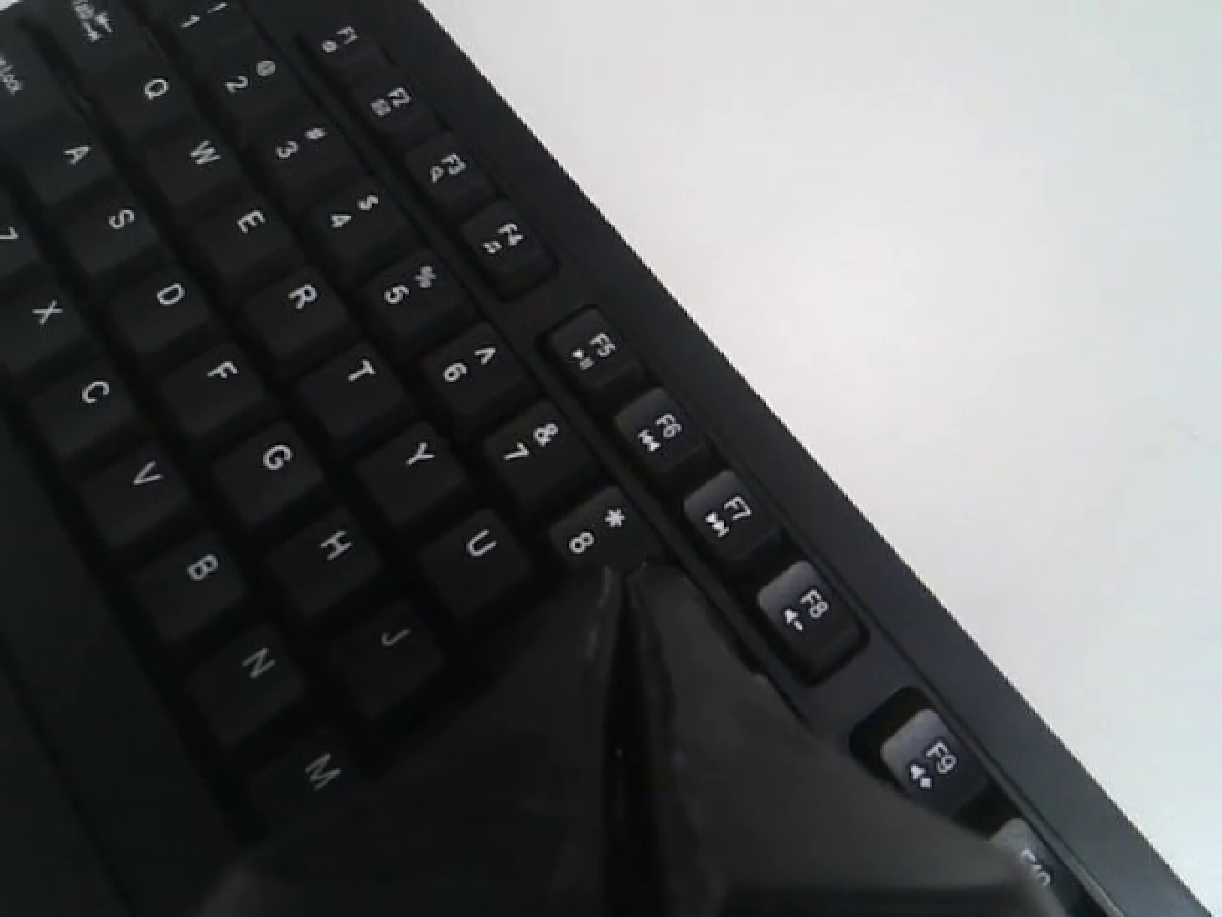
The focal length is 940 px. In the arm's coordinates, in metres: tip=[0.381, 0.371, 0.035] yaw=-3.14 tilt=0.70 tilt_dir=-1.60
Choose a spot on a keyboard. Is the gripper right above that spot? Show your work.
Keyboard: at (346, 383)
Spot straight below the gripper: (611, 696)
Offset right in the image ≈ -0.047 m
Offset up in the image ≈ 0.051 m
Image right, in the arm's axes = (cos(yaw), sin(yaw)) = (cos(-3.14), sin(-3.14)) = (-1.000, -0.002)
Image up, in the arm's axes = (-sin(yaw), cos(yaw)) = (0.002, -1.000)
Move = offset right × image right + offset up × image up = -0.047 × (-1.000, -0.002) + 0.051 × (0.002, -1.000) = (0.047, -0.051) m
New position = tip + move = (0.381, 0.371) + (0.047, -0.051) = (0.428, 0.320) m
Distance to move = √(0.047² + (-0.051)²) = 0.069 m
Lined up (within 0.02 m)? 0.069 ≥ 0.02, so no
